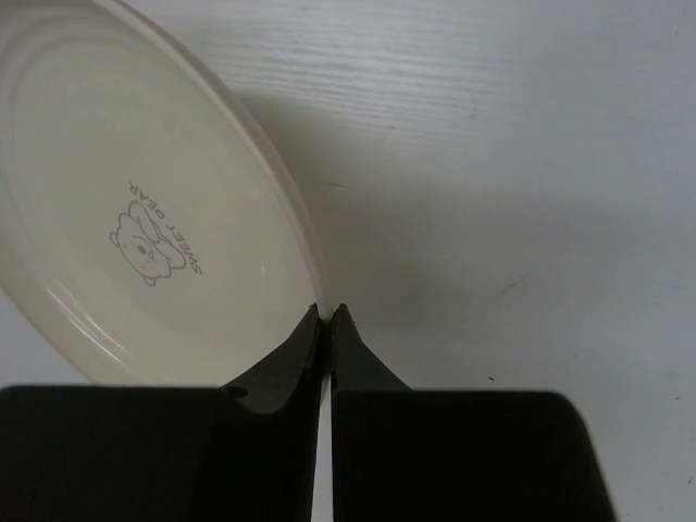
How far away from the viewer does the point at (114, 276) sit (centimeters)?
18.6 centimeters

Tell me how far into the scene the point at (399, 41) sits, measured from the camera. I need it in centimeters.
21.8 centimeters

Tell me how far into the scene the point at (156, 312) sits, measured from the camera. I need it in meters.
0.185 meters

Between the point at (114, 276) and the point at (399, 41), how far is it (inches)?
7.1 inches

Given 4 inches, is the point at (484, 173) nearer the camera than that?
no

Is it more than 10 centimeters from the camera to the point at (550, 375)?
yes

